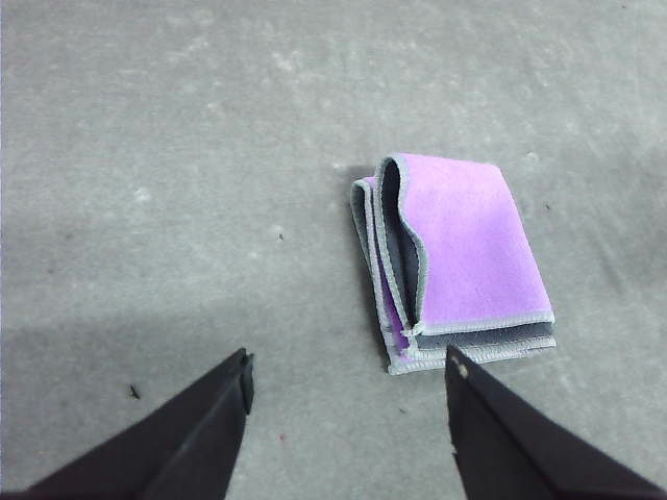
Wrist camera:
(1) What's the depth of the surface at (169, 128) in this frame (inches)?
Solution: The surface at (169, 128) appears at a camera distance of 11.6 inches.
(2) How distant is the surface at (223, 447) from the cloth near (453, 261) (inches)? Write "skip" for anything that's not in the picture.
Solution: The Euclidean distance from the cloth near (453, 261) to the surface at (223, 447) measures 8.0 inches.
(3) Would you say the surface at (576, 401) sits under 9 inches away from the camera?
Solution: nope
